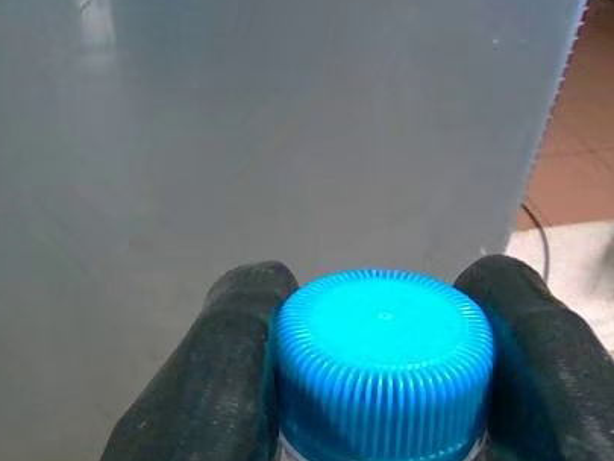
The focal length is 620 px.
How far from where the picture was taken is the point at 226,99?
9.75 inches

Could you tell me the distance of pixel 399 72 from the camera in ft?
0.86

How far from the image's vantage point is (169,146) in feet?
0.83

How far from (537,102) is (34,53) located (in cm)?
21.8

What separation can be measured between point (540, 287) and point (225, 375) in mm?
47

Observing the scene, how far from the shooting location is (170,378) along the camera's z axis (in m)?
0.06

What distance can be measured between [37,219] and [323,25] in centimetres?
14.3

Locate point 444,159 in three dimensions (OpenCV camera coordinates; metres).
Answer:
(0.067, -0.034, 0.298)

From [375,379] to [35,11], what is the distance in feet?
0.64

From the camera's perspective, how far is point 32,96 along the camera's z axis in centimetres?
22.8

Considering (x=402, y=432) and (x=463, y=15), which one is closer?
(x=402, y=432)

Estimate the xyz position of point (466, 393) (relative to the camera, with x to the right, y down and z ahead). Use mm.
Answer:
(19, 19, 71)

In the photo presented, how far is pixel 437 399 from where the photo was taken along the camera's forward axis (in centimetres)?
6.9

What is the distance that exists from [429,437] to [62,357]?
287 millimetres

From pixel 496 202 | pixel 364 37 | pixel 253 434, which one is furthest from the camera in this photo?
pixel 496 202

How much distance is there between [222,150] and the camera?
262mm

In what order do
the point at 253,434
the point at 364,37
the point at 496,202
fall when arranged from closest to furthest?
the point at 253,434 → the point at 364,37 → the point at 496,202

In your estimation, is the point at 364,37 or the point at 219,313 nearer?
the point at 219,313

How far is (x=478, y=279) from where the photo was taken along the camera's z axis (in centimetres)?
9.0

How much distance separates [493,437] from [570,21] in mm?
239

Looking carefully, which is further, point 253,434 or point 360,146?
point 360,146

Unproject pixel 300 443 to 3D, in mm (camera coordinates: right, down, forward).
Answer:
(-1, 26, 74)

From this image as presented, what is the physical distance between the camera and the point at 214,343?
68mm
